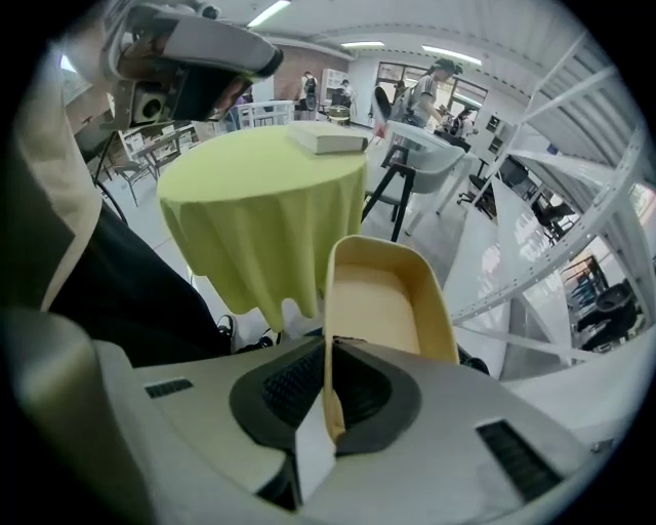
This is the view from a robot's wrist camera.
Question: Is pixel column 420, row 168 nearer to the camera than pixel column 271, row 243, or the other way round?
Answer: pixel column 271, row 243

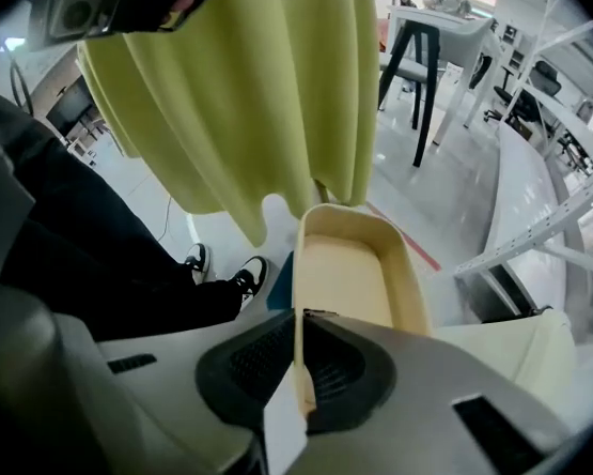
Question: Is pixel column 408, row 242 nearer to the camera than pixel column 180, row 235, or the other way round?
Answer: pixel column 408, row 242

